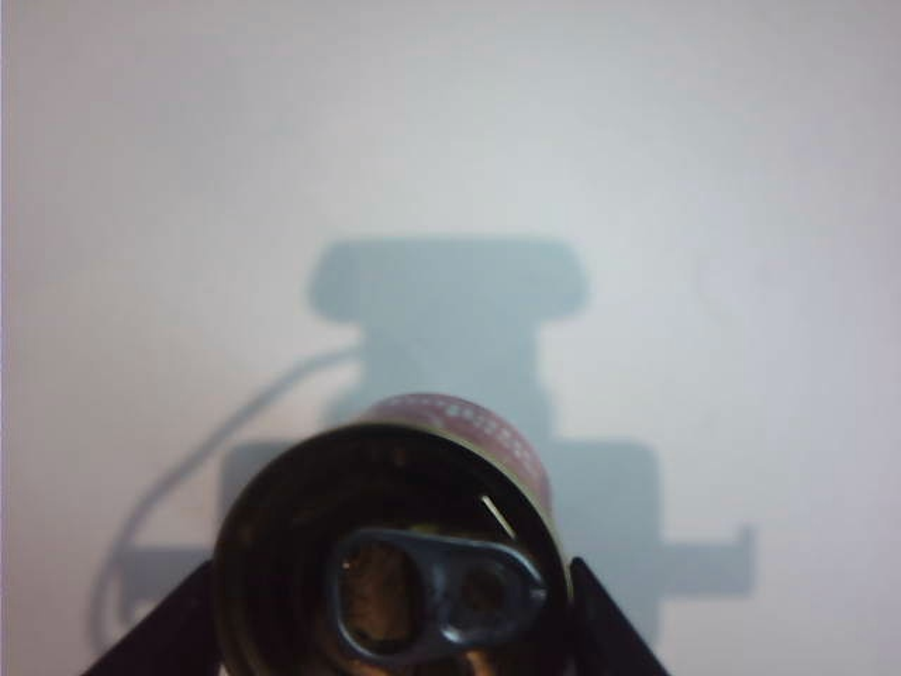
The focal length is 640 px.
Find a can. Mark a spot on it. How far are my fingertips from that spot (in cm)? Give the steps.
Where the fingertips would meet: at (398, 585), depth ≈ 9.6 cm
Can: at (427, 465), depth ≈ 9.6 cm
Forward = object depth − fingertip depth = 9.6 − 9.6 = 0.0 cm
Right of the fingertips ≈ 0.4 cm
Down from the fingertips ≈ -1.8 cm
Distance = √(forward² + right² + down²) = √(0.0² + 0.4² + (-1.8)²) = 1.8 cm
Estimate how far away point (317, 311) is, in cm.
20.0
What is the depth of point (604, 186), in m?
0.207
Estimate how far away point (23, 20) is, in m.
0.211
